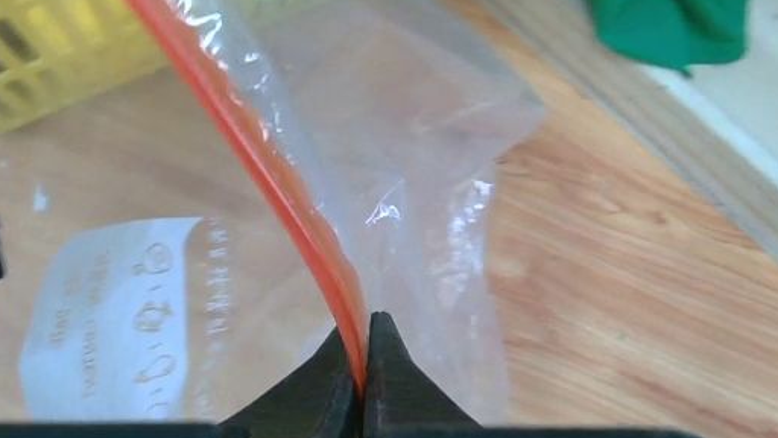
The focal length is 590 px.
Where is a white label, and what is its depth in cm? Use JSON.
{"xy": [105, 345], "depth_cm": 32.0}
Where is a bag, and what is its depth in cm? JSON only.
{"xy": [157, 295], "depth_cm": 33.0}
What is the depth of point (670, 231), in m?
0.40
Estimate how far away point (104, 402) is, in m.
0.32
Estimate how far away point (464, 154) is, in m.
0.38
